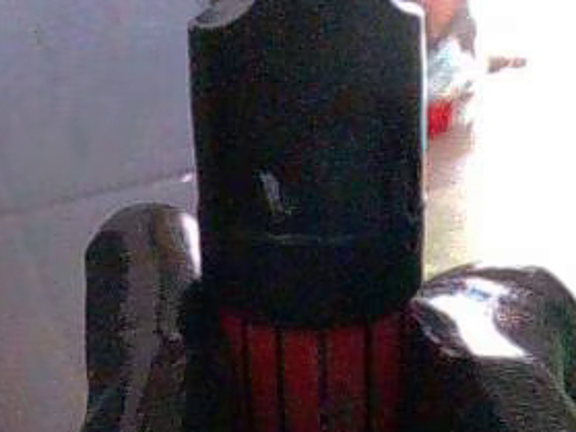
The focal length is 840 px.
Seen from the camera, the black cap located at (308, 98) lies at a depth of 75mm.
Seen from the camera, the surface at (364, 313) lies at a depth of 82mm.
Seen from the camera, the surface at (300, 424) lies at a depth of 86mm.
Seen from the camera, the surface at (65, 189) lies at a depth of 625mm.
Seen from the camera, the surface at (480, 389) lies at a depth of 73mm.
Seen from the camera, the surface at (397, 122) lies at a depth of 73mm.
